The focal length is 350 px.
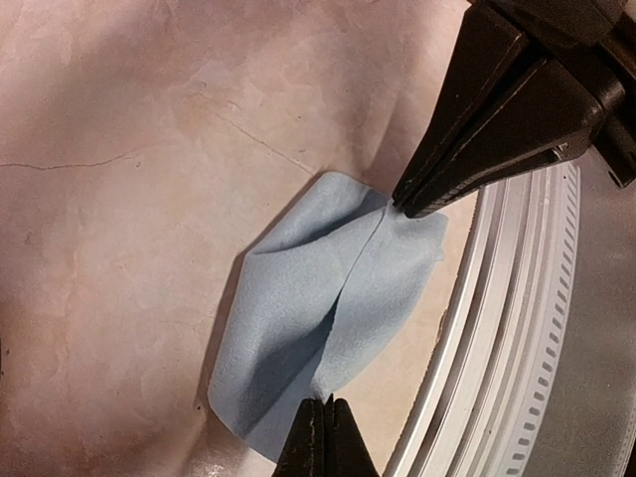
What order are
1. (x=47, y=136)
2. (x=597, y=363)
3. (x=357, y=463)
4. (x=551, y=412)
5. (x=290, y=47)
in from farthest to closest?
(x=597, y=363) → (x=551, y=412) → (x=290, y=47) → (x=47, y=136) → (x=357, y=463)

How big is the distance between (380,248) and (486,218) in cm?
8.9

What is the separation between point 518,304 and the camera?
0.627ft

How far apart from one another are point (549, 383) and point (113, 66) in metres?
0.311

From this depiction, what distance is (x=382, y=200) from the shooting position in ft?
0.485

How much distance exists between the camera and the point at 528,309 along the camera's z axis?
0.639 feet

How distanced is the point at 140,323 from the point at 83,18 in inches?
4.96

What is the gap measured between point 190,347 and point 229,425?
1.21 inches

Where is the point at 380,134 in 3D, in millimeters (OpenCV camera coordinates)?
(29, -49, 159)

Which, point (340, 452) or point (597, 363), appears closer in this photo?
point (340, 452)

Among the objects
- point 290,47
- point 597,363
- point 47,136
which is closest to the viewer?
point 47,136

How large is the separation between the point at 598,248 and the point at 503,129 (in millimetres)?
286

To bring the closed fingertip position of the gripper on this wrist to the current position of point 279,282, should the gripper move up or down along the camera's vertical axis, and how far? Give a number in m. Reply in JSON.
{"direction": "up", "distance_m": 0.036}

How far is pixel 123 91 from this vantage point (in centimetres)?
11.0

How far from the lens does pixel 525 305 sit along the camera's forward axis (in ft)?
0.637

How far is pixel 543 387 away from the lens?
0.196 m

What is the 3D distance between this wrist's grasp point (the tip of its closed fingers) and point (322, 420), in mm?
12

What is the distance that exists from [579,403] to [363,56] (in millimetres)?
320

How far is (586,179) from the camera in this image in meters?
0.273

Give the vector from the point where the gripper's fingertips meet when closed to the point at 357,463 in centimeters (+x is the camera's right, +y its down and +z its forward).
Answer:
(0.7, -0.5, -3.2)

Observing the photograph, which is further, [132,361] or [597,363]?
[597,363]

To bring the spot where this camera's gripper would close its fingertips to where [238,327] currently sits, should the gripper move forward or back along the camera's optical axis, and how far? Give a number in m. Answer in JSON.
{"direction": "forward", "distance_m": 0.020}

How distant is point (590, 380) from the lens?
236 mm

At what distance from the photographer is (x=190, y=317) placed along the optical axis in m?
0.112

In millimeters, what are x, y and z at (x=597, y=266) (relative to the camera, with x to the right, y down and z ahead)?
(265, 26, 260)

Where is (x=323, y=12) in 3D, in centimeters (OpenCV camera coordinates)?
(0.2, -11.8, 15.6)

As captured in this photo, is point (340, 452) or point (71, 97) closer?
point (340, 452)
